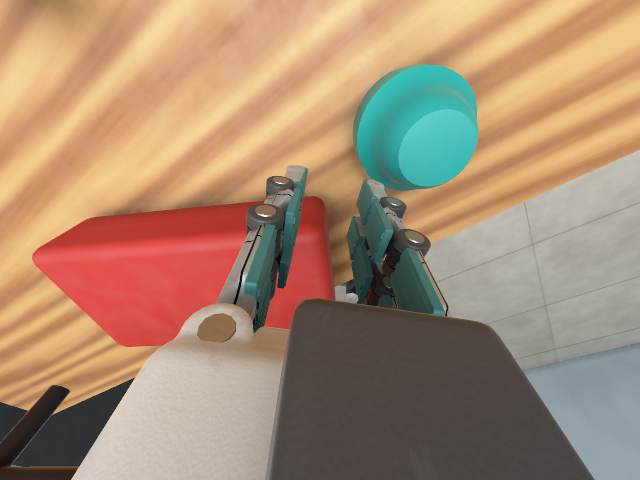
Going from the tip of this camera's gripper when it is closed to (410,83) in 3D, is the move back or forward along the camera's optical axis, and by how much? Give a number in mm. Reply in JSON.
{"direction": "forward", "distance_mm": 41}

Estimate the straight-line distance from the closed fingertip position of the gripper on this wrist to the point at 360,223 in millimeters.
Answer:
25

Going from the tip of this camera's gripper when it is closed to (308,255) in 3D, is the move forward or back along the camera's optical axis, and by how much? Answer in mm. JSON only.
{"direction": "forward", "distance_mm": 86}

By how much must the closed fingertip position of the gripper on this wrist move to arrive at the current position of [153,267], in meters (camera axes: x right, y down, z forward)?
(-0.181, 0.041, 0.099)

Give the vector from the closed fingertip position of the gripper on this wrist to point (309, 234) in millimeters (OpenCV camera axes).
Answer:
(-16, 7, 76)

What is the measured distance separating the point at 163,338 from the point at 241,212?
0.216 m

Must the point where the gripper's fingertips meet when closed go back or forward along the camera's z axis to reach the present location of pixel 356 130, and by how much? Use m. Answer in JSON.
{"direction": "forward", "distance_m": 0.077}

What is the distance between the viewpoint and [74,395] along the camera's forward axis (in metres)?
0.650

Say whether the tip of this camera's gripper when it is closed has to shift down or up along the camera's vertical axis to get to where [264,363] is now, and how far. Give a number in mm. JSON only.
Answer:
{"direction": "down", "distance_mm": 36}

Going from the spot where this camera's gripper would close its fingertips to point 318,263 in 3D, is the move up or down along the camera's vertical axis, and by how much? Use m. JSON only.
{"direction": "down", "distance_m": 0.037}

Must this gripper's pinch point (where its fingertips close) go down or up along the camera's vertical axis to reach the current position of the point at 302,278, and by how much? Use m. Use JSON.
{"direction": "down", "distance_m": 0.054}

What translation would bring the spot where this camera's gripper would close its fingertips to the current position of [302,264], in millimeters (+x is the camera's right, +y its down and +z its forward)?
(-24, 38, 93)

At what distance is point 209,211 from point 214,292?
9.5cm

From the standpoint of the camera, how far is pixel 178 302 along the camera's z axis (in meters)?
0.280

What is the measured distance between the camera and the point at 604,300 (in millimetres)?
1508

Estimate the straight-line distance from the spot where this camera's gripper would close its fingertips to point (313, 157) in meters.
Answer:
0.145

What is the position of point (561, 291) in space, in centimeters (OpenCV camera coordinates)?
(150.2, 32.0, 147.0)

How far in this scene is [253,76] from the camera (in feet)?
0.742

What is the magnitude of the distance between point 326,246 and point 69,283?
0.292 m

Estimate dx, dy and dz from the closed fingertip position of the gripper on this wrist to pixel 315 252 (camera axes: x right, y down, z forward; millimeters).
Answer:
(-10, 25, 85)
